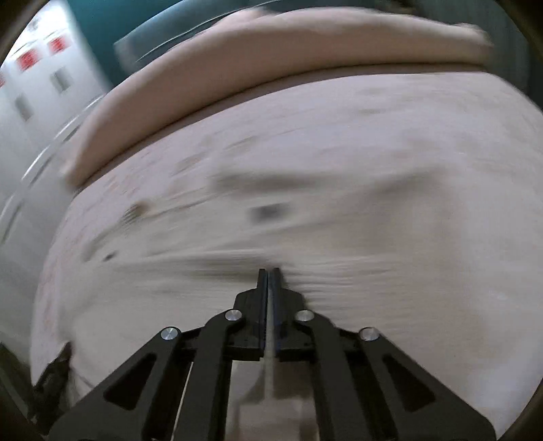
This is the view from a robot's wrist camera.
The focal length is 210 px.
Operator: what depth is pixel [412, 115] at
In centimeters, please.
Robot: That's 20.1 cm.
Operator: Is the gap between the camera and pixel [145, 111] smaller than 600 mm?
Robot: Yep
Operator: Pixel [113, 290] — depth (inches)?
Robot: About 6.8 in.
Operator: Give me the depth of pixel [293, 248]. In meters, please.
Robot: That's 0.135 m.
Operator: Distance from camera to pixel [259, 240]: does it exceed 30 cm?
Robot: Nope
